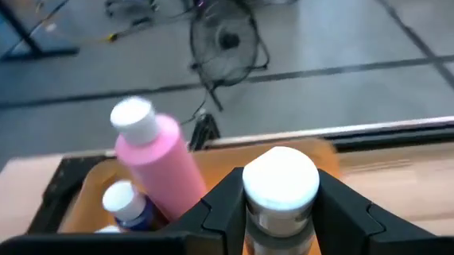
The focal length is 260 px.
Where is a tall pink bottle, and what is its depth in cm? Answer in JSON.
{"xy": [150, 148], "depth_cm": 18.3}
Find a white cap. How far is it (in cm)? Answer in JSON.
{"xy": [133, 113], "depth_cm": 17.3}
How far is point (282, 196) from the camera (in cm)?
8.6
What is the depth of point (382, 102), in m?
1.576
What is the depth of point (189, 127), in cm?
160.7
